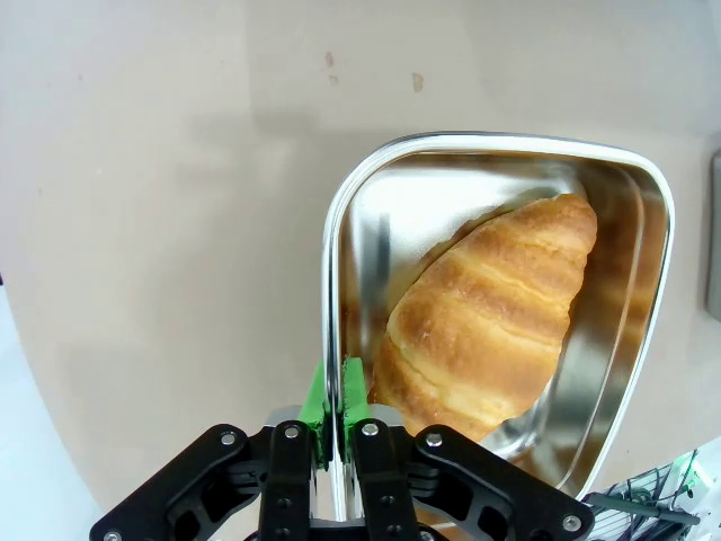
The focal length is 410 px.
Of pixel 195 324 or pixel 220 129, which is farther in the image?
pixel 195 324

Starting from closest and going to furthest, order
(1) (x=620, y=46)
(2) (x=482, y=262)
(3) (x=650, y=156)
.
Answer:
(2) (x=482, y=262) < (1) (x=620, y=46) < (3) (x=650, y=156)

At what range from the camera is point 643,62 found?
230 millimetres

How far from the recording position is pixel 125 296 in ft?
0.929

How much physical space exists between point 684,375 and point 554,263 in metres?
0.313

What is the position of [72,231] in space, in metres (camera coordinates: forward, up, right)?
(0.267, 0.037, -0.218)

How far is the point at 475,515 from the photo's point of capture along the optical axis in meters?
0.091

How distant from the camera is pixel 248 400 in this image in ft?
1.014

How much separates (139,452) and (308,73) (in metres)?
0.355

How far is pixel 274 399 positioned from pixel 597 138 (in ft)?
1.042

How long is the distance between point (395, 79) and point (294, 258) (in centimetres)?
13.7

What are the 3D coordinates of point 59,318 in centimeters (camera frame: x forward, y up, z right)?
(28.8, -3.3, -25.1)

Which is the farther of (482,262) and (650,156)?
(650,156)

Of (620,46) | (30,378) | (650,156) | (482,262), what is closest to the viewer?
(482,262)

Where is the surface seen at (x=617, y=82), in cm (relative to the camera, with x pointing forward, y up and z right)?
(23.7, 14.8, 20.1)

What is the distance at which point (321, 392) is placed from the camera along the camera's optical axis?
0.134 meters

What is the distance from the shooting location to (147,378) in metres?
0.304

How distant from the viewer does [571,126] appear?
0.248 m

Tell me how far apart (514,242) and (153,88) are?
24.8 centimetres

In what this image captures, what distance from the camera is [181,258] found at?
27.5 centimetres

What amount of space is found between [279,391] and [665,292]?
34.3 cm

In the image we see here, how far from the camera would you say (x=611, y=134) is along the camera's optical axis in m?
0.249

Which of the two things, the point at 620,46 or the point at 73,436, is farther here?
the point at 73,436
